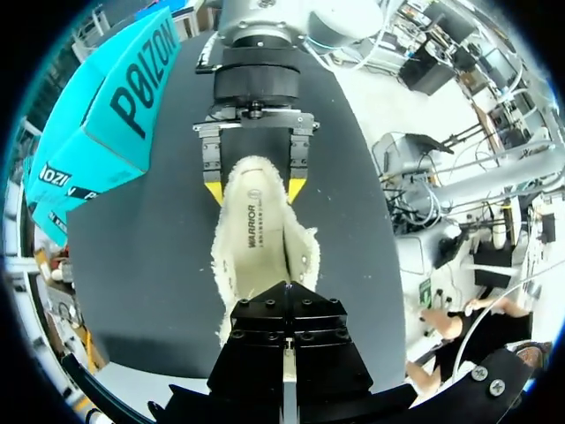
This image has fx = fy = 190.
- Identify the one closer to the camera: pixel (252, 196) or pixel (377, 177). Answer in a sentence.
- Measured from the camera, the closer of pixel (252, 196) and pixel (377, 177) is pixel (252, 196).
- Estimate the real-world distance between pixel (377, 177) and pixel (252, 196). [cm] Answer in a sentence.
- Measured point to point, pixel (377, 177) and pixel (252, 196) are 21.3 centimeters apart.
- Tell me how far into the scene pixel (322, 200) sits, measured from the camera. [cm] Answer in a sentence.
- From the viewpoint of this photo, pixel (322, 200) is 26.4 centimeters away.
